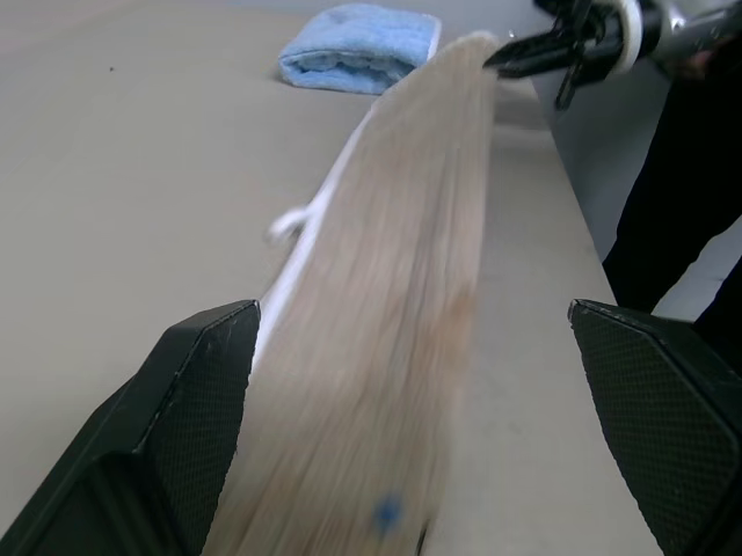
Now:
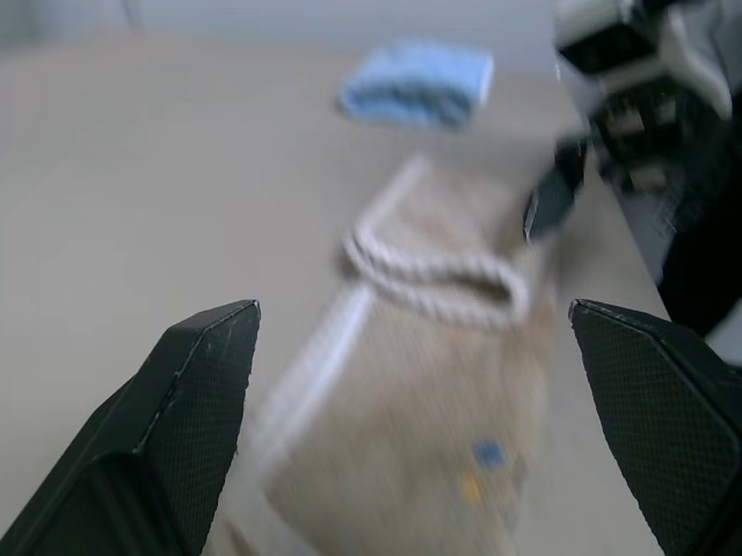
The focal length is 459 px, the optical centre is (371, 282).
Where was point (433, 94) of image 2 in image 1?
[378, 62]
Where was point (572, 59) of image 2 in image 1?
moved
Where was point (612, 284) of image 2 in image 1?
[558, 261]
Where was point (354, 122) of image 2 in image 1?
[295, 93]
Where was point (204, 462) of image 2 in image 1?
on the gripper
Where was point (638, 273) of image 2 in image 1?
[584, 249]
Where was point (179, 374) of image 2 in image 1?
on the gripper
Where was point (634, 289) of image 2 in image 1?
[580, 265]
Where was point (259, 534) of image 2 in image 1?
out of view
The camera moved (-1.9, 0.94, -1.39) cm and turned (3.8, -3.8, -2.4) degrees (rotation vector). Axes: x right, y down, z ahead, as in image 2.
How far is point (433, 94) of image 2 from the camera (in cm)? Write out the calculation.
Same point in image 1: (378, 62)
Lens distortion: small
Without the rotation = (378, 62) rotated by (-3.8, 3.8, 2.4) degrees = (416, 99)
Parallax in x = 416 - 433 = -17 px
Pixels from centre = 416 - 371 = 45 px
Depth = (focal length · move right - pixels from centre · move ahead) / parallax = (459 · (-1.9) - 45 · (-1.39)) / (-17) = (-872.1 - (-62.55)) / (-17) = -809.55 / (-17) = 47.6 cm
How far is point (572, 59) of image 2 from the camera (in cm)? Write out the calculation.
Same point in image 1: it moved, so can't triangulate
Depth ≈ 22.5 cm
